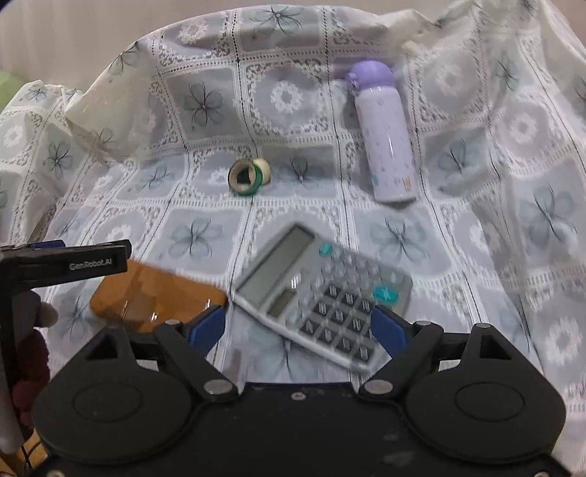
In this image, the depth of point <277, 248> is roughly 11.0 in.
The distance between the lens and point <368, 283> is 10.1 in.
As the crow flies, point <404, 56> to point <214, 190> is 13.7 in.
From the camera's viewpoint, the closer of point <214, 190> and point <398, 141> is point <398, 141>.
The straight-line distance between point <504, 239> and point <368, 283> is 7.3 in.
Of point <154, 200> and point <504, 239>, the camera is closer to point <504, 239>.
The camera sees point <404, 56> at a depth of 12.3 in.
